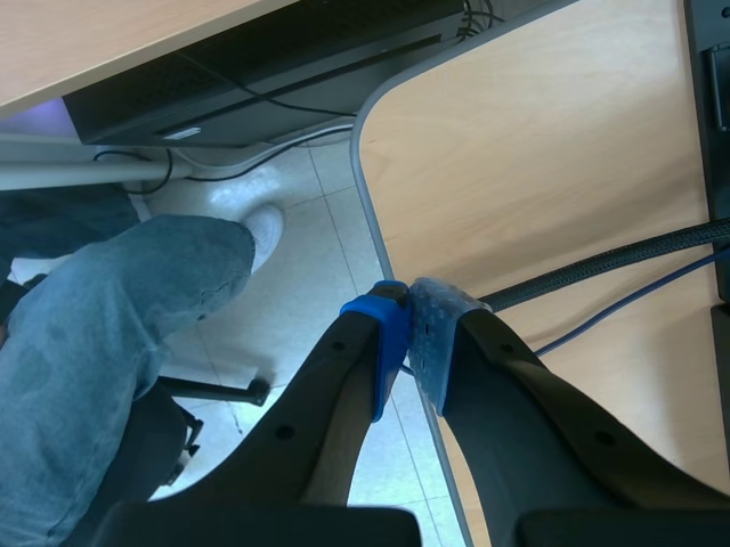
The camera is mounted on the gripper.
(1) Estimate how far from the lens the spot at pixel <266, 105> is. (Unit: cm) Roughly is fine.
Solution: about 65 cm
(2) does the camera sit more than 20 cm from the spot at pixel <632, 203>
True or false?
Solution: true
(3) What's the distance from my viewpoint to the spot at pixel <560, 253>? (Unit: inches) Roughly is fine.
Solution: about 14 in
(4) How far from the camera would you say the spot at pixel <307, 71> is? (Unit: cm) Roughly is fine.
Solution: about 52 cm
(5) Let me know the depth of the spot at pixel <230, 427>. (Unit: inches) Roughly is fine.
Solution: about 50 in
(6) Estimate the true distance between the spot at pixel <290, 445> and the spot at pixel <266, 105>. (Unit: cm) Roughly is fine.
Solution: about 66 cm
